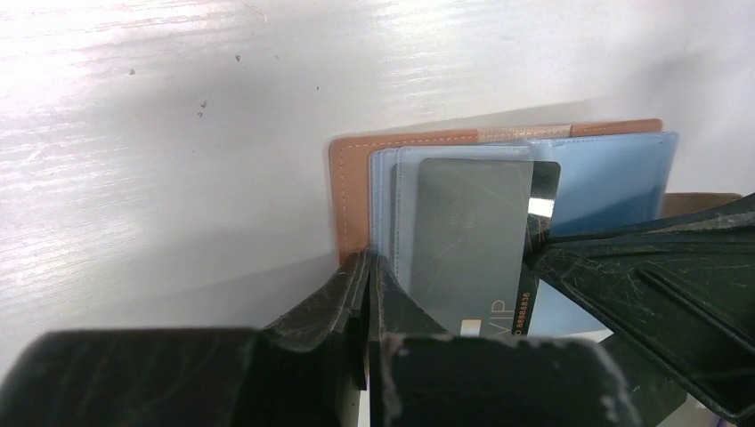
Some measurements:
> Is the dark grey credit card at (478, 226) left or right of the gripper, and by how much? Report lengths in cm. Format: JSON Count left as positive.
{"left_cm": -4.2}
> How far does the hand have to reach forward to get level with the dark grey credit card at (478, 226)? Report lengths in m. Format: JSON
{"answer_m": 0.012}
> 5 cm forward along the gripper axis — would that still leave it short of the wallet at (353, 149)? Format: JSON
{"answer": false}
